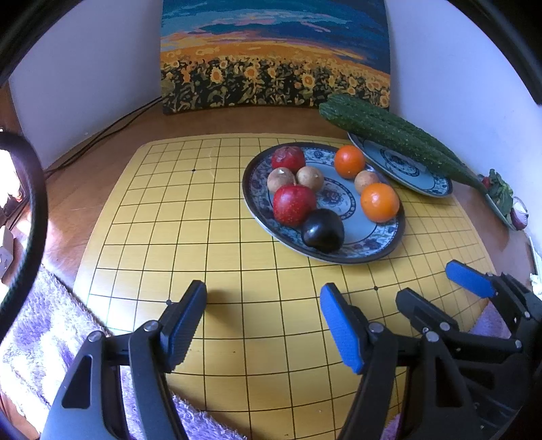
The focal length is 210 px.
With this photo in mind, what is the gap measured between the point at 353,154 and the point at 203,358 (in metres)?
0.202

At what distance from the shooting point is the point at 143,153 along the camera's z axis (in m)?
0.220

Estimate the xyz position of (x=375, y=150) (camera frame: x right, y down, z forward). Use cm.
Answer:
(15.9, -11.3, 24.5)

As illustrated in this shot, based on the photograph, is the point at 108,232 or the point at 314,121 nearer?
the point at 108,232

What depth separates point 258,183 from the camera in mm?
175

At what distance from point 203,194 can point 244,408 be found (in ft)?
0.541

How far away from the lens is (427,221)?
175 millimetres

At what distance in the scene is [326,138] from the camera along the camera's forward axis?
10.22 inches

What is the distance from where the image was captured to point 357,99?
0.240 m

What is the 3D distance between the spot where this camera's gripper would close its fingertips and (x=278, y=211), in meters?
0.050

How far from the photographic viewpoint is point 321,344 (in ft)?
0.349

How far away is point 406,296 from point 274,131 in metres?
0.253

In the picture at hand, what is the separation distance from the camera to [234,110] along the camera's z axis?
318 mm

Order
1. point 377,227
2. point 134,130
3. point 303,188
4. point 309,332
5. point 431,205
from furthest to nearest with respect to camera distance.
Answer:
point 134,130 > point 431,205 > point 377,227 > point 303,188 > point 309,332

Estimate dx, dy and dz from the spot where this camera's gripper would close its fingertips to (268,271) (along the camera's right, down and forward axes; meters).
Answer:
(0.005, -0.008, 0.005)

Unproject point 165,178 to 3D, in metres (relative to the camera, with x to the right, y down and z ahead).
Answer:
(-0.098, -0.053, 0.189)

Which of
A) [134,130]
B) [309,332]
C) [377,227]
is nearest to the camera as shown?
[309,332]

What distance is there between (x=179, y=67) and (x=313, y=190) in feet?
1.093

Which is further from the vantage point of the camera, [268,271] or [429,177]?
[429,177]

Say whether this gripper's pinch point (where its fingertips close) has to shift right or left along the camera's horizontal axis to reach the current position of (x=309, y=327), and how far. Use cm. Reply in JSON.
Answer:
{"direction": "right", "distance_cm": 2.9}

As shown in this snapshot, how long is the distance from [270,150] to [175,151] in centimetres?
11.6

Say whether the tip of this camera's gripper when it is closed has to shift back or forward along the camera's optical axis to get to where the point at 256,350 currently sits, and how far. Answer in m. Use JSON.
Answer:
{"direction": "back", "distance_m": 0.027}

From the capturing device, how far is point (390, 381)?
0.043 meters

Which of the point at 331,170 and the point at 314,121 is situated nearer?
the point at 331,170

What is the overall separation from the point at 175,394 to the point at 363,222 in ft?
0.606

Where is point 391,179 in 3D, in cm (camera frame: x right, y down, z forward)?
(15.8, -6.2, 21.2)

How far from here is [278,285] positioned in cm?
12.9
